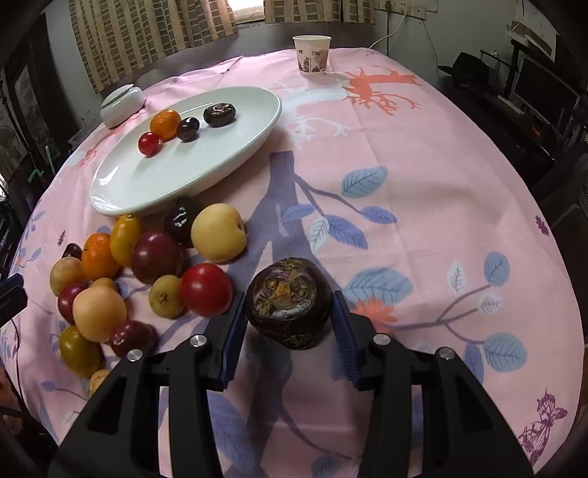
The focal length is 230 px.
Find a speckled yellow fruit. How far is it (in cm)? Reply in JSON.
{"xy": [219, 238], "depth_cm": 13.5}
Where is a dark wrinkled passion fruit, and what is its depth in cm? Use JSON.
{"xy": [289, 296], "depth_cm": 10.4}
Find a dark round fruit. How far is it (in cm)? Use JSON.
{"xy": [221, 113], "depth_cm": 24.3}
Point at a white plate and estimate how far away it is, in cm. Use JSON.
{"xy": [129, 183], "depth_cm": 21.9}
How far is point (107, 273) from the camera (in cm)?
14.4
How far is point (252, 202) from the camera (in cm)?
17.9
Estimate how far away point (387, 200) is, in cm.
16.2
